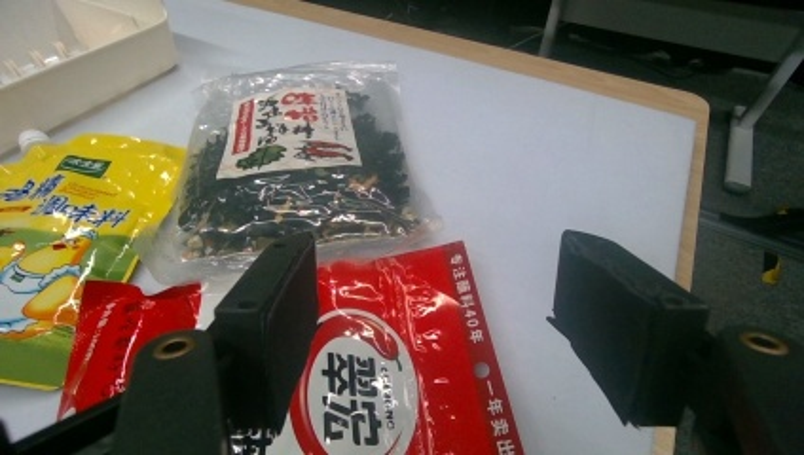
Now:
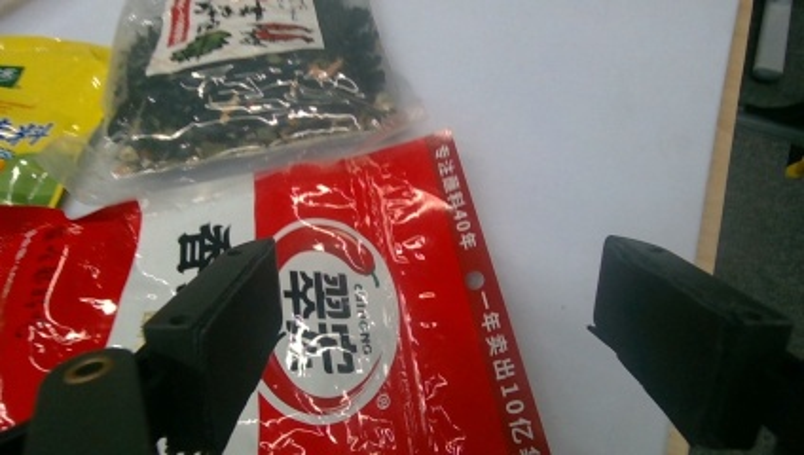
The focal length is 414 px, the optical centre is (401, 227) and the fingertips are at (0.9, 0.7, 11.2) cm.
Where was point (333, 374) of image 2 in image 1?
[360, 445]
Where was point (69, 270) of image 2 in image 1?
[142, 339]
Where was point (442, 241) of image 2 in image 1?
[455, 335]
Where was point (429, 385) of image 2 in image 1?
out of view
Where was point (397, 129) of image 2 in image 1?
[419, 237]
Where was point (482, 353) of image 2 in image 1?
[487, 434]
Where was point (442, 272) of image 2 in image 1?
[454, 361]
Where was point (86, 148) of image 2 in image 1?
[158, 234]
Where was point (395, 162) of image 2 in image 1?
[417, 264]
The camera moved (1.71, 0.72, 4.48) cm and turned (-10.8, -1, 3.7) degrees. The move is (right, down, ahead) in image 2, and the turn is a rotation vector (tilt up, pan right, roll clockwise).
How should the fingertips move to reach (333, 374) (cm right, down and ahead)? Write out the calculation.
Same point in image 1: (360, 445)
Lens distortion: small
Corrected for the turn = (360, 445) rotated by (10.8, 1, -3.7) degrees = (381, 355)
Shift in x = 381 - 333 = 48 px
Pixels from centre = 381 - 401 = -20 px
Depth = (focal length · move right - pixels from centre · move ahead) / shift = (414 · 1.71 - (-20) · 4.48) / 48 = (707.94 - (-89.6)) / 48 = 797.54 / 48 = 16.6 cm
Right of the camera = (x - centre x) · depth / focal length = (333 - 401) · 16.6 / 414 = -2.7 cm
Down from the camera = (y - centre y) · depth / focal length = (374 - 227) · 16.6 / 414 = 5.9 cm
From the fingertips = (right, down, depth) - fingertips = (-2.7, 5.9, 16.6) - (0.9, 0.7, 11.2) = (-3.6, 5.2, 5.4) cm
Would the fingertips close on that exact spot? no
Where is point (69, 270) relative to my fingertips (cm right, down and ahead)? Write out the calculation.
Same point in image 1: (142, 339)
Lens distortion: small
Corrected for the turn = (142, 339) rotated by (10.8, 1, -3.7) degrees = (166, 273)
Shift in x = 166 - 69 = 97 px
Pixels from centre = 166 - 401 = -235 px
Depth = (focal length · move right - pixels from centre · move ahead) / shift = (414 · 1.71 - (-235) · 4.48) / 97 = (707.94 - (-1052.8)) / 97 = 1760.74 / 97 = 18.2 cm
Right of the camera ≈ -14.8 cm
Down from the camera ≈ 1.9 cm
From the fingertips = (right, down, depth) - fingertips = (-14.8, 1.9, 18.2) - (0.9, 0.7, 11.2) = (-15.7, 1.2, 7.0) cm
Would the fingertips close on that exact spot? no
